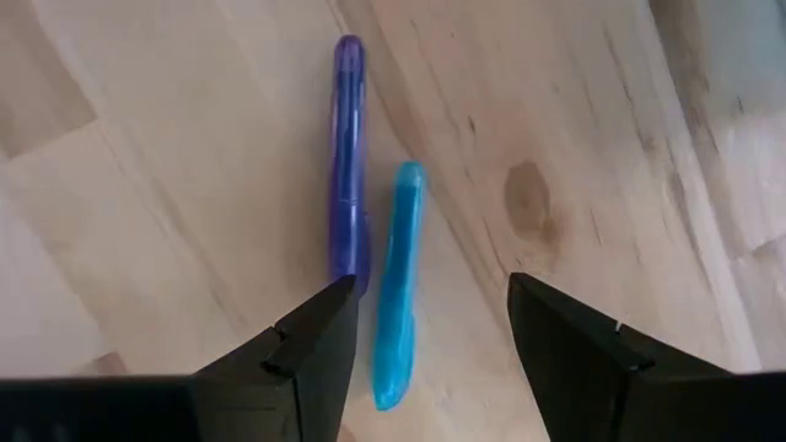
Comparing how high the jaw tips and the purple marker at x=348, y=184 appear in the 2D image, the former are lower.
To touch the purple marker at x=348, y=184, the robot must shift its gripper 3 centimeters left, 2 centimeters up and 3 centimeters forward.
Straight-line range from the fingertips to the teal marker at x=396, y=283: 3 centimeters.
